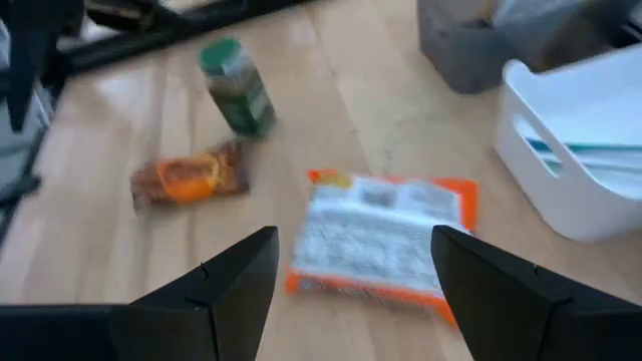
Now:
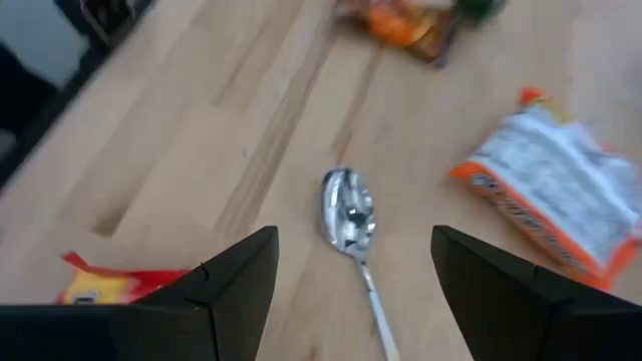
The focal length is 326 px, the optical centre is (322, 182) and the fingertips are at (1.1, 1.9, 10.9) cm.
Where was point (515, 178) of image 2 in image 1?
[328, 266]
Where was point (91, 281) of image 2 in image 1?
out of view
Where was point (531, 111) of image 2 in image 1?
[318, 193]
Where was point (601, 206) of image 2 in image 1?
[415, 236]
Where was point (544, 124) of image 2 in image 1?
[331, 199]
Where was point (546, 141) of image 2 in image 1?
[337, 215]
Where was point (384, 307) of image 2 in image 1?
out of view
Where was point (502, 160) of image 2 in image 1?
[310, 255]
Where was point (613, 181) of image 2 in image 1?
[417, 204]
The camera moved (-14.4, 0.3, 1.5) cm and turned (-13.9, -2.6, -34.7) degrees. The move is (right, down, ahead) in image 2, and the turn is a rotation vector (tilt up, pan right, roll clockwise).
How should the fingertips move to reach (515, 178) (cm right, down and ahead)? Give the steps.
Match in image 1: (328, 266)
Lens distortion: small
Without the rotation = (328, 266) rotated by (13.9, 2.6, 34.7) degrees = (317, 183)
Shift in x = 317 - 515 = -198 px
Pixels from centre = 317 - 322 = -5 px
Depth = (focal length * move right - pixels from centre * move ahead) / shift = (326 * (-14.4) - (-5) * 1.5) / (-198) = (-4694.4 - (-7.5)) / (-198) = -4686.9 / (-198) = 23.7 cm
Right of the camera = (x - centre x) * depth / focal length = (515 - 322) * 23.7 / 326 = 14.0 cm
Down from the camera = (y - centre y) * depth / focal length = (178 - 182) * 23.7 / 326 = -0.3 cm
Offset = (right, down, depth) - fingertips = (14.0, -0.3, 23.7) - (1.1, 1.9, 10.9) = (12.9, -2.2, 12.8) cm
Would the fingertips close on that exact spot? no
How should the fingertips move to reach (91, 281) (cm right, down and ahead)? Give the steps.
Match in image 1: out of view, so can't triangulate
Depth by eye ~ 18.5 cm
Right of the camera ~ -13.3 cm
Down from the camera ~ 5.7 cm
Offset = (right, down, depth) - fingertips = (-13.3, 5.7, 18.5) - (1.1, 1.9, 10.9) = (-14.4, 3.8, 7.6) cm
Would the fingertips close on that exact spot? no
